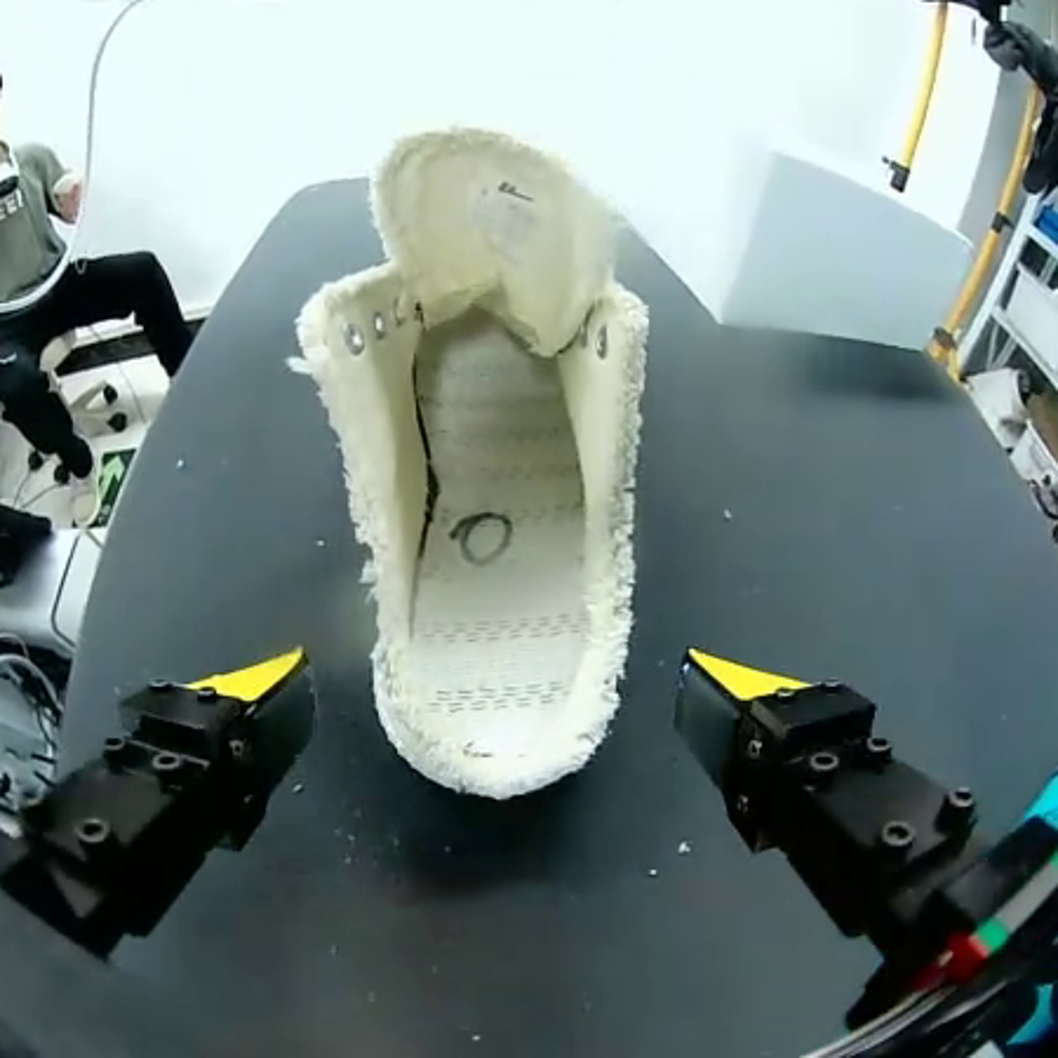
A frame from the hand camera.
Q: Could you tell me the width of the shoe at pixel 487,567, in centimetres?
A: I'd put it at 8.1 cm.
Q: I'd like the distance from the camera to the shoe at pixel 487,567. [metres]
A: I'd say 0.182 m.
